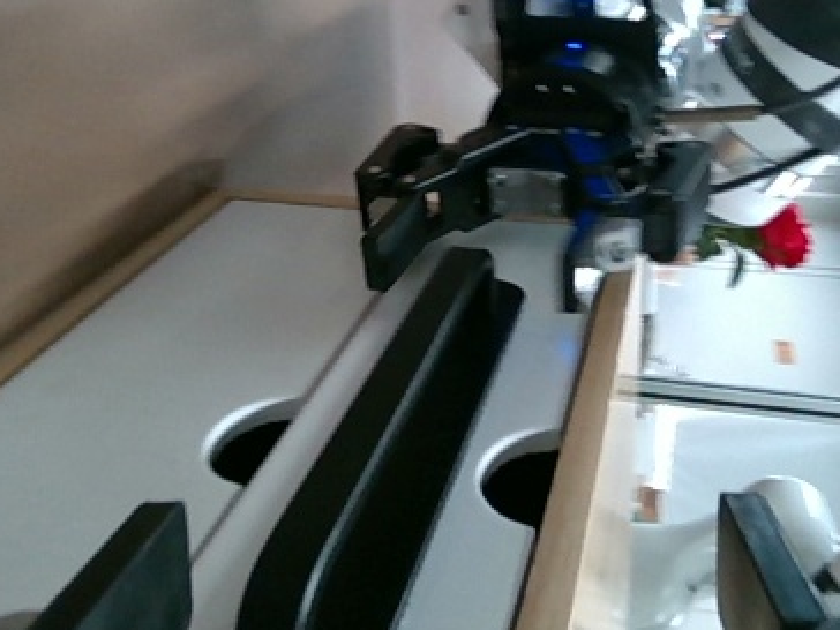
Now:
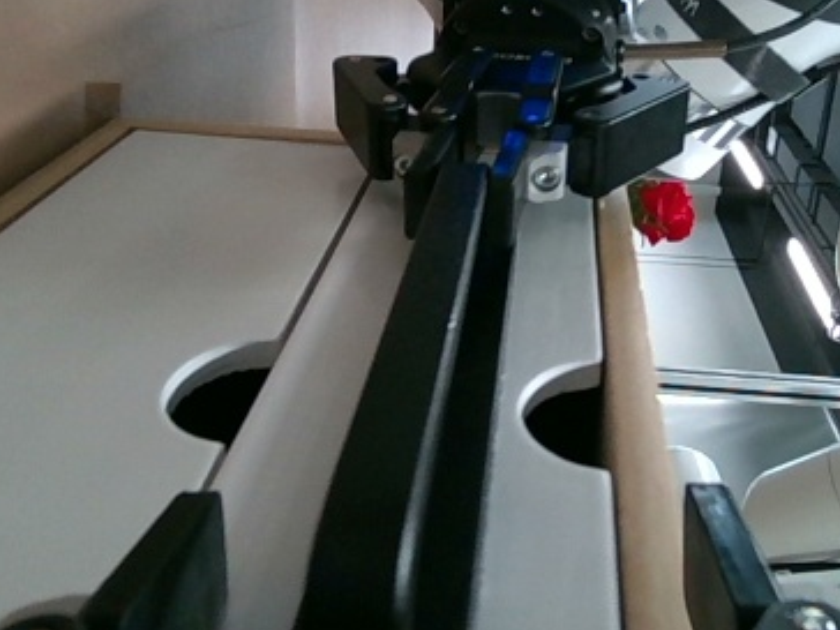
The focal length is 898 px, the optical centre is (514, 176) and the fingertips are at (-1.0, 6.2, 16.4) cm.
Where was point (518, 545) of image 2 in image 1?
[442, 585]
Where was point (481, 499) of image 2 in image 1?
[422, 544]
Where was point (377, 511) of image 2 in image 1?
[301, 551]
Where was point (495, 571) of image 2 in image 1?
[418, 605]
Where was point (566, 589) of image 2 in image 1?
[469, 624]
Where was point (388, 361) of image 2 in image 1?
[350, 425]
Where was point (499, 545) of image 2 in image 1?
[428, 584]
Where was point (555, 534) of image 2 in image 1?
[474, 577]
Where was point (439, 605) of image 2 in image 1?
out of view
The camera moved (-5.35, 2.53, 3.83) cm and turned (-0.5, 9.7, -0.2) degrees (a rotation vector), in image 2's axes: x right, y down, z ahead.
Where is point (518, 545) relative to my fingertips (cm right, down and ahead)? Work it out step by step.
Same point in image 1: (442, 585)
Lens distortion: small
Corrected for the turn = (442, 585) rotated by (0.5, -9.7, 0.2) degrees = (285, 587)
Disparity in x = 285 - 518 = -233 px
Pixels from centre = 285 - 514 = -229 px
Depth = (focal length * move right - pixels from centre * move ahead) / disparity = (898 * (-5.35) - (-229) * 3.83) / (-233) = (-4804.3 - (-877.07)) / (-233) = -3927.23 / (-233) = 16.9 cm
Right of the camera = (x - centre x) * depth / focal length = (518 - 514) * 16.9 / 898 = 0.1 cm
Down from the camera = (y - centre y) * depth / focal length = (545 - 176) * 16.9 / 898 = 6.9 cm
From the fingertips = (right, down, depth) - fingertips = (0.1, 6.9, 16.9) - (-1.0, 6.2, 16.4) = (1.1, 0.7, 0.5) cm
Is that point where the fingertips would close? yes
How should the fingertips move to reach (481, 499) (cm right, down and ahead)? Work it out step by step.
Same point in image 1: (422, 544)
Lens distortion: small
Corrected for the turn = (422, 544) rotated by (0.5, -9.7, 0.2) degrees = (263, 546)
Disparity in x = 263 - 481 = -218 px
Pixels from centre = 263 - 514 = -251 px
Depth = (focal length * move right - pixels from centre * move ahead) / disparity = (898 * (-5.35) - (-251) * 3.83) / (-218) = (-4804.3 - (-961.33)) / (-218) = -3842.97 / (-218) = 17.6 cm
Right of the camera = (x - centre x) * depth / focal length = (481 - 514) * 17.6 / 898 = -0.6 cm
Down from the camera = (y - centre y) * depth / focal length = (499 - 176) * 17.6 / 898 = 6.3 cm
From the fingertips = (right, down, depth) - fingertips = (-0.6, 6.3, 17.6) - (-1.0, 6.2, 16.4) = (0.4, 0.1, 1.2) cm
Is that point where the fingertips would close? maybe
